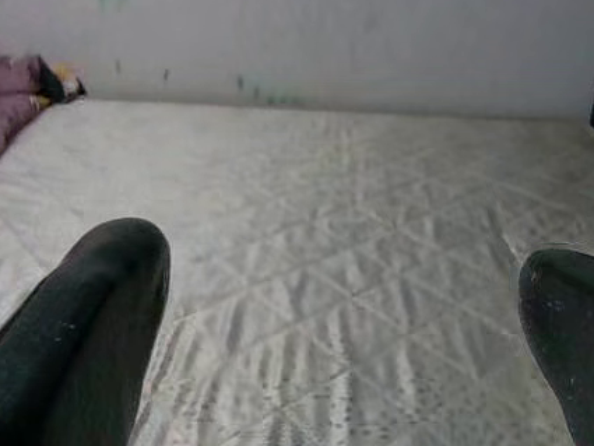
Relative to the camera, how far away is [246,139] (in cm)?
122.2

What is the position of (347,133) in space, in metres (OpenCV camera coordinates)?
(0.111, -0.199, 1.253)

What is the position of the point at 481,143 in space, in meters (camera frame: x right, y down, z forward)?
(0.398, -0.173, 1.213)

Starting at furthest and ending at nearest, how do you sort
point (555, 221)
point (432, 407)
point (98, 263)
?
point (555, 221) → point (432, 407) → point (98, 263)

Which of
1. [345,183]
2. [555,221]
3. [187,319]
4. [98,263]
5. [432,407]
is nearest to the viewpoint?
[98,263]

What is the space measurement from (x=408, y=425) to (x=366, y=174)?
587mm

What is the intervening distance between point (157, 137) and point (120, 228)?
117.5 centimetres

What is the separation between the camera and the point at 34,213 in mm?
941

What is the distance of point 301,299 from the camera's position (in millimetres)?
746

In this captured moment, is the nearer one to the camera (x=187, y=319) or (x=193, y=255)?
(x=187, y=319)

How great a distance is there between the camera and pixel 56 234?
88.4 centimetres

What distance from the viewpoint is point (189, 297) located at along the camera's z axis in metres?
0.749

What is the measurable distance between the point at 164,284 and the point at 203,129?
119.6 centimetres

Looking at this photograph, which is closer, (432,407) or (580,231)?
(432,407)

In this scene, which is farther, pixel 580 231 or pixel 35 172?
pixel 35 172

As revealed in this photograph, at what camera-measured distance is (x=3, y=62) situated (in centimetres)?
139.8

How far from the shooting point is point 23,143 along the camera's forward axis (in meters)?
1.192

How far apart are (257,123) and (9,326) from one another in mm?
1251

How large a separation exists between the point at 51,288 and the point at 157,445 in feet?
1.724

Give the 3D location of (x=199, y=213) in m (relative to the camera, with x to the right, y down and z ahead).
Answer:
(-0.162, -0.017, 0.941)

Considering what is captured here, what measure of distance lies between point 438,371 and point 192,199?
525 millimetres

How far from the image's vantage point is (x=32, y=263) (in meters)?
0.813

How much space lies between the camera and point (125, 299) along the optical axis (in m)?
0.082
